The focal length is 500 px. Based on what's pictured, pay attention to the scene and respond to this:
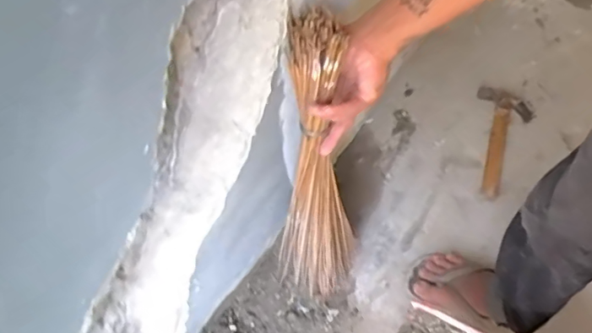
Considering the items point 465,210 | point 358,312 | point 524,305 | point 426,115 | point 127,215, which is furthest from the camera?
point 426,115

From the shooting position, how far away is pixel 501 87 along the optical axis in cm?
116.7

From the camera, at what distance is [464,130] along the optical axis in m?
1.124

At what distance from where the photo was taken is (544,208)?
597 mm

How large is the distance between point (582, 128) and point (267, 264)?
0.766 m

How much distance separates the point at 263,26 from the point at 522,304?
0.595 meters

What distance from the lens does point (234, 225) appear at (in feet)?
2.419

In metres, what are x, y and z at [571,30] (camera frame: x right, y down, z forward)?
(0.689, -0.342, 1.254)

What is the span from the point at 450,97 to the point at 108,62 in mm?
963

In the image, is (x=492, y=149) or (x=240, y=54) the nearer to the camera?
(x=240, y=54)

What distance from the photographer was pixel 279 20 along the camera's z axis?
0.514 m

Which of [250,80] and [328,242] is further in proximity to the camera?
[328,242]

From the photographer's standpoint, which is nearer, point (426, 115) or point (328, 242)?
point (328, 242)

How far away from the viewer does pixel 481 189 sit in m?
1.047

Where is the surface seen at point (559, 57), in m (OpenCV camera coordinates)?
(0.653, -0.269, 1.241)

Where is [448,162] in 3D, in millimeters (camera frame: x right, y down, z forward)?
(330, -8, 1088)

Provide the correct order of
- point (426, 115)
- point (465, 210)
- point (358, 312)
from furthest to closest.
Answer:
point (426, 115)
point (465, 210)
point (358, 312)

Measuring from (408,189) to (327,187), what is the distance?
1.287 feet

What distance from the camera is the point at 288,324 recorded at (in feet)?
3.064

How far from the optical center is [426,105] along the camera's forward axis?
1.145 meters

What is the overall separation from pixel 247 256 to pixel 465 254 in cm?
45.2

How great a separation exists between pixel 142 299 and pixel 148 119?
0.375 metres

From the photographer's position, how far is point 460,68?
46.16 inches
